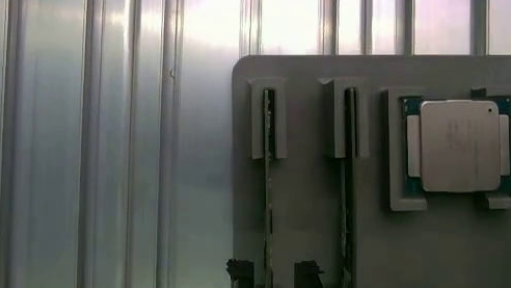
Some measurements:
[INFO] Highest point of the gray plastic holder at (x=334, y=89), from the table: 31 mm.
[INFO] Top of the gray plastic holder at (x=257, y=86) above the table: 30 mm.
